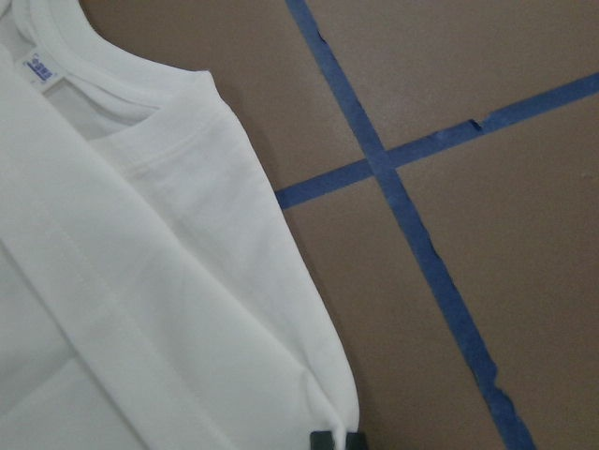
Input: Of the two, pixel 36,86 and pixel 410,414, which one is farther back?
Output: pixel 36,86
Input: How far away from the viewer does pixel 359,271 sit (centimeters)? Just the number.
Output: 18.1
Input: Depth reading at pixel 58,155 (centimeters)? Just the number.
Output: 20.2
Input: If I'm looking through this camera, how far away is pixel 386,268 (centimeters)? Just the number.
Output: 18.1
